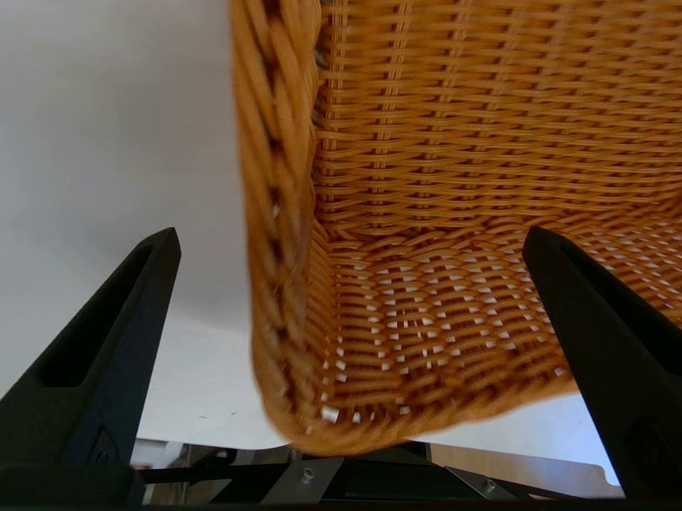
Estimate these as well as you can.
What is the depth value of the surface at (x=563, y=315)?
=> around 10.6 centimeters
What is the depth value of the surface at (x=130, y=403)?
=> around 8.6 centimeters
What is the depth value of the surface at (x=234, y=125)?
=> around 17.2 centimeters
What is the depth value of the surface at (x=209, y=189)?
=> around 18.2 centimeters
